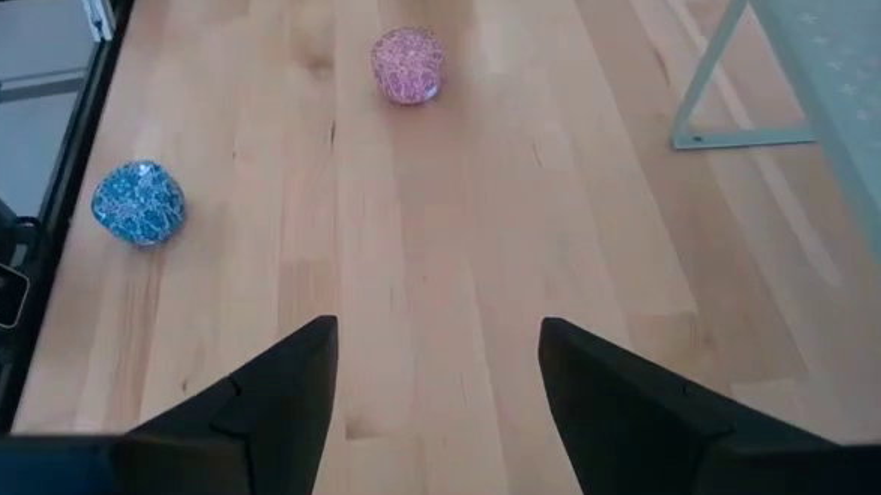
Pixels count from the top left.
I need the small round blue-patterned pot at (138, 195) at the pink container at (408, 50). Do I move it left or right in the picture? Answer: Right.
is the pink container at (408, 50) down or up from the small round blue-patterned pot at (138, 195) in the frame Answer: Up.
